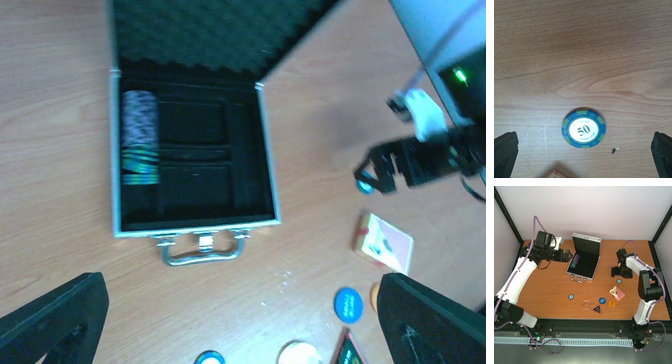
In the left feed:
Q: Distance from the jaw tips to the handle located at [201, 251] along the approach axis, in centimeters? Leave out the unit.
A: 22.8
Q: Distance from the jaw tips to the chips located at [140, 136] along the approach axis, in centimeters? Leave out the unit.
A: 26.9
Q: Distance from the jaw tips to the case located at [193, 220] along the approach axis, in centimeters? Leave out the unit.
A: 23.6
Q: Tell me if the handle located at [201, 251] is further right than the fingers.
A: No
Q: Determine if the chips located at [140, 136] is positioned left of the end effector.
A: Yes
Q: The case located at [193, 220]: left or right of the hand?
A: left
